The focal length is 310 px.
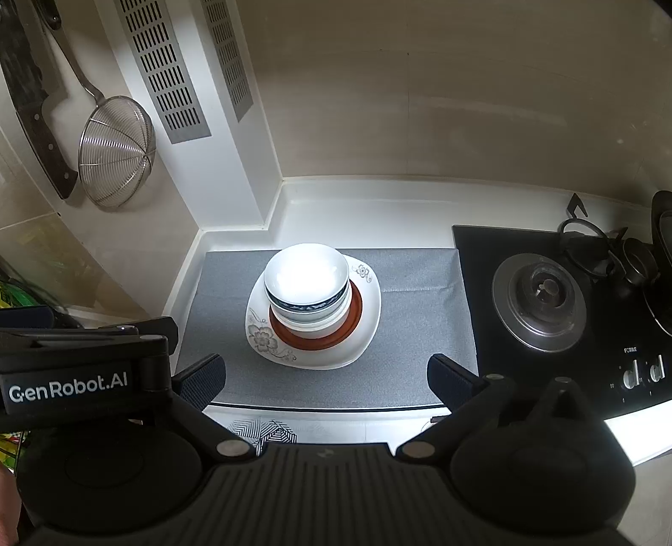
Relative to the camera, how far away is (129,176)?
0.34 meters

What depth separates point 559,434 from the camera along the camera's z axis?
52mm

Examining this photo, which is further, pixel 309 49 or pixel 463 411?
pixel 309 49

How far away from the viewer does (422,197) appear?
0.65 meters

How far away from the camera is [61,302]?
503mm

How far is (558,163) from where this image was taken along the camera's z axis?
0.53 m

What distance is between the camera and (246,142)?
48.5cm

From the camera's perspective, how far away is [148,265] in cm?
45.4

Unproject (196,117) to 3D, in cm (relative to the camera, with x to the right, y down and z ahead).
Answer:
(-20.6, -23.4, 40.2)

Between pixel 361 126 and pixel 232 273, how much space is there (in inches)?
14.52

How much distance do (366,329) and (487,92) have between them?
1.517 feet

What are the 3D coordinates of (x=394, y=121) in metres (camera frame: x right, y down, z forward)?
(0.109, -0.279, 0.534)

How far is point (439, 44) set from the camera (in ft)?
1.30

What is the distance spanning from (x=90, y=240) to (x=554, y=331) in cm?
71.8

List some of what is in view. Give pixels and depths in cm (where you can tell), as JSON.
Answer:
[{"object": "grey mat", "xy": [417, 303], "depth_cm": 51.4}, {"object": "pan", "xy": [663, 269]}, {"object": "black gas hob", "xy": [542, 294], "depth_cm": 46.1}, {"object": "brown plate", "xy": [355, 313], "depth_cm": 48.4}]

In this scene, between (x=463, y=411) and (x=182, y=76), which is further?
(x=182, y=76)

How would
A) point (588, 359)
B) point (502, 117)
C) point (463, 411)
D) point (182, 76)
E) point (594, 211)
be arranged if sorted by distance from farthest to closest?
point (594, 211)
point (502, 117)
point (588, 359)
point (182, 76)
point (463, 411)

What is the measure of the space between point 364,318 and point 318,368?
10.4 centimetres
